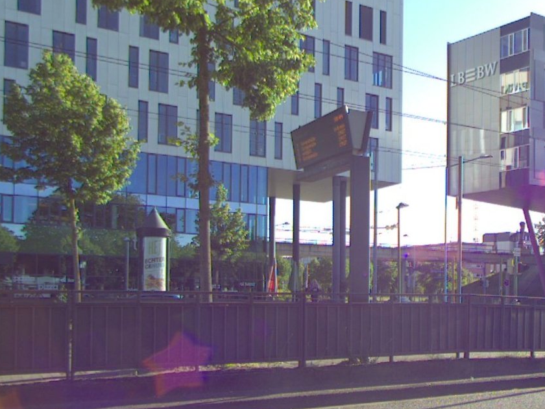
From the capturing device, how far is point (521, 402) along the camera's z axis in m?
7.25

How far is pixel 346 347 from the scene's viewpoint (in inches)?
336

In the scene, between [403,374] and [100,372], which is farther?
[403,374]

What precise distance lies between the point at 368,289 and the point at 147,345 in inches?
122

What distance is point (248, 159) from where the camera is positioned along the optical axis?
4855cm

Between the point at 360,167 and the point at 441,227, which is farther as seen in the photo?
the point at 441,227

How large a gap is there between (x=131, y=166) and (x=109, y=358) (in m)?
11.8

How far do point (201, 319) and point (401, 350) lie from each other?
330 centimetres

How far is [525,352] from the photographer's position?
985cm

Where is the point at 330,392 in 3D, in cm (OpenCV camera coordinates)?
(70, 220, 758)

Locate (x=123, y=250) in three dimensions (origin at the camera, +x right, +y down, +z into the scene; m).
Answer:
(-9.88, 3.01, 44.06)

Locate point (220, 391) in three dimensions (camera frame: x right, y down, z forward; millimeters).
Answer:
(-600, 2064, 7277)

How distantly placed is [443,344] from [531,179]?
56631mm

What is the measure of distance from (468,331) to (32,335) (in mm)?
6136

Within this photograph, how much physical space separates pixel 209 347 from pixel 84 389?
5.00 ft

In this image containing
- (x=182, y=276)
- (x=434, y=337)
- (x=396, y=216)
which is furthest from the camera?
(x=182, y=276)

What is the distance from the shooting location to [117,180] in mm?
19104

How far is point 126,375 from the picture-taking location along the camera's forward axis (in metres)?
7.17

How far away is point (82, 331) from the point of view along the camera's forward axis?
7.22 m

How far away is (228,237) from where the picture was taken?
35825 millimetres

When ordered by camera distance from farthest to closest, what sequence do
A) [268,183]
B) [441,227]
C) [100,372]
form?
[268,183] → [441,227] → [100,372]

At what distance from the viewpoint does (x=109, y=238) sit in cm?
4377

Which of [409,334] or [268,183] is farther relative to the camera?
[268,183]
